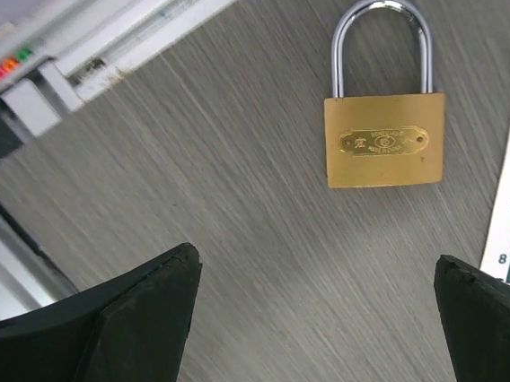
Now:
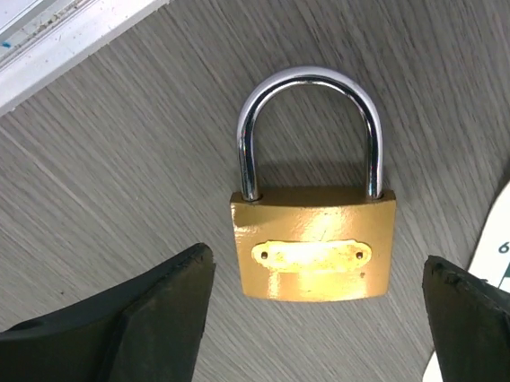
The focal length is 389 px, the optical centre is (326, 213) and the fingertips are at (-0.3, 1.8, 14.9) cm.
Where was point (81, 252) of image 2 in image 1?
[197, 162]
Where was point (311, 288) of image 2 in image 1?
[382, 172]
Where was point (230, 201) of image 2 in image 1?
[321, 104]
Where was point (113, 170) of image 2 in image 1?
[235, 87]
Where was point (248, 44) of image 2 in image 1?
out of view
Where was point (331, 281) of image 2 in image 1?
[398, 165]
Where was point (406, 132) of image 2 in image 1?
[446, 49]
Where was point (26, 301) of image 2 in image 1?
[144, 214]
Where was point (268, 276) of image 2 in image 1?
[350, 163]
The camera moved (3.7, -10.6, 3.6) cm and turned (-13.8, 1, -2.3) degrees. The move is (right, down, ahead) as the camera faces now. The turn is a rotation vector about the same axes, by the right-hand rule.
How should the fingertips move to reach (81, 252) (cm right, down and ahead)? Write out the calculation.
Match in image 1: (197, 162)
Lens distortion: small
Corrected for the turn = (197, 162) rotated by (13.8, -1, 2.3) degrees = (185, 55)
Parallax in y = 55 - 252 = -197 px
Pixels from centre = 55 - 213 = -158 px
Depth = (focal length * move down - pixels from centre * move ahead) / parallax = (389 * (-10.6) - (-158) * 3.6) / (-197) = (-4123.4 - (-568.8)) / (-197) = -3554.6 / (-197) = 18.0 cm
Right of the camera ~ -11.5 cm
Down from the camera ~ 1.8 cm
From the fingertips = (right, down, depth) - fingertips = (-11.5, 1.8, 18.0) - (-0.3, 1.8, 14.9) = (-11.2, 0.0, 3.1) cm
Between the fingers? no
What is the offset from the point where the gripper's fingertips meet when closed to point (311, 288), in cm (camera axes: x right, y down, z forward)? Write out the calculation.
Match in image 1: (382, 172)
Lens distortion: small
Corrected for the turn = (382, 172) rotated by (13.8, -1, 2.3) degrees = (382, 75)
Parallax in y = 75 - 288 = -213 px
Pixels from centre = 75 - 213 = -138 px
Depth = (focal length * move down - pixels from centre * move ahead) / parallax = (389 * (-10.6) - (-138) * 3.6) / (-213) = (-4123.4 - (-496.8)) / (-213) = -3626.6 / (-213) = 17.0 cm
Right of the camera = (x - centre x) * depth / focal length = (311 - 326) * 17.0 / 389 = -0.7 cm
Down from the camera = (y - centre y) * depth / focal length = (288 - 213) * 17.0 / 389 = 3.3 cm
From the fingertips = (right, down, depth) - fingertips = (-0.7, 3.3, 17.0) - (-0.3, 1.8, 14.9) = (-0.4, 1.5, 2.1) cm
Between the fingers? no
